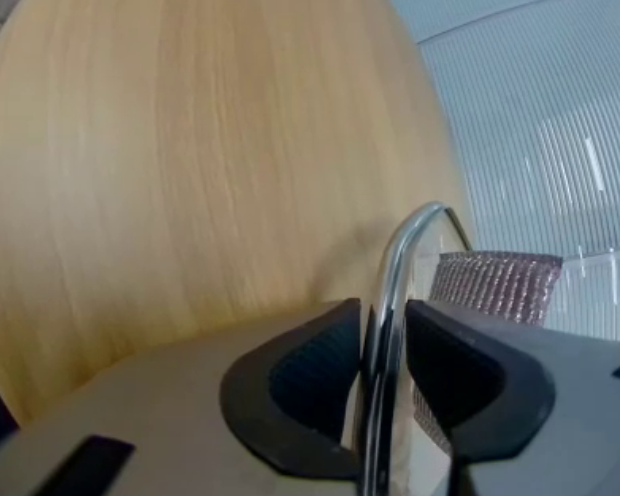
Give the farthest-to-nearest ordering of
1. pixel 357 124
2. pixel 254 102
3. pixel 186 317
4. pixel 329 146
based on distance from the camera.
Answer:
pixel 357 124, pixel 329 146, pixel 254 102, pixel 186 317

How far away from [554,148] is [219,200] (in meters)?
0.966

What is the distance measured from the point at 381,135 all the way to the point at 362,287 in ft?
0.586

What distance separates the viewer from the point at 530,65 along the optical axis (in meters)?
0.454

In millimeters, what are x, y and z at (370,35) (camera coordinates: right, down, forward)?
(71, -312, 259)

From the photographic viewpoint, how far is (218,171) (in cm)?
11.8

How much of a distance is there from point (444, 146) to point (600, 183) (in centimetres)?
59.5

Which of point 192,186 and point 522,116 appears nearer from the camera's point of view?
point 192,186

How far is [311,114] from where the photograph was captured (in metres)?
0.167

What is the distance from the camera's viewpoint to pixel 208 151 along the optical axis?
0.114m

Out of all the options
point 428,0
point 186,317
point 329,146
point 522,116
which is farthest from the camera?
point 428,0

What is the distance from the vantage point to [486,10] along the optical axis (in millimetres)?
492

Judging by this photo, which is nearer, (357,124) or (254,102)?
(254,102)

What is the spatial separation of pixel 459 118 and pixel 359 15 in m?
0.701

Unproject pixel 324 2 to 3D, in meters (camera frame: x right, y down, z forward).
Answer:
(-0.004, -0.264, 0.180)

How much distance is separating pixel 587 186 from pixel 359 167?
2.864ft

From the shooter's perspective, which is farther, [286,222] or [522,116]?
[522,116]

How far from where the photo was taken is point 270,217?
0.461 ft

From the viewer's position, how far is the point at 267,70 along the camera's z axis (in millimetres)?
137

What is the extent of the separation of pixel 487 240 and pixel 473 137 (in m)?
0.400

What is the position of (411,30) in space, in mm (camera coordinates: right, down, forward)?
(416, -1003, 747)

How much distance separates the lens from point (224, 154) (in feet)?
0.394

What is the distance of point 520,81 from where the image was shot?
0.500m
